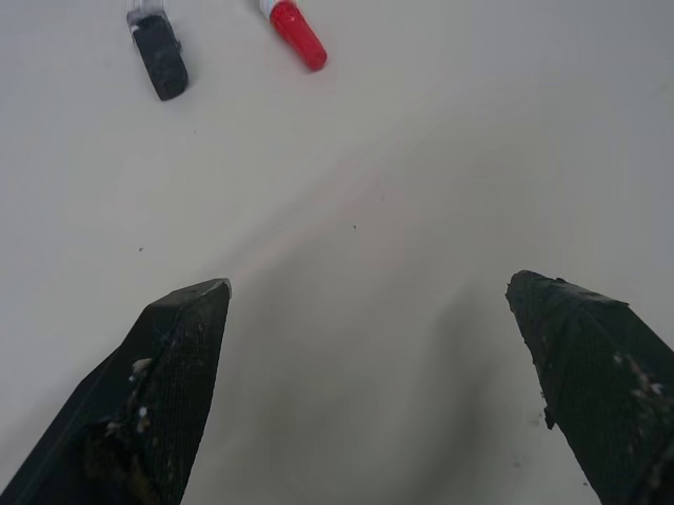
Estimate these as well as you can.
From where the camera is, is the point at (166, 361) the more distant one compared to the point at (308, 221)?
No.

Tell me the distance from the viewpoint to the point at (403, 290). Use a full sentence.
The point at (403, 290) is at a depth of 0.139 metres.

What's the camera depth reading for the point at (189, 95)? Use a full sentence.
By my estimate, the point at (189, 95) is 0.177 metres from the camera.

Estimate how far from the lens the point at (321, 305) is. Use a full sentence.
The distance between the lens and the point at (321, 305) is 0.136 metres.

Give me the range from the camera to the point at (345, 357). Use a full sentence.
Relative to the camera, the point at (345, 357) sits at a depth of 0.129 metres.

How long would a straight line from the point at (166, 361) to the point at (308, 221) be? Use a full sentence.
The Euclidean distance from the point at (166, 361) to the point at (308, 221) measures 0.093 metres.

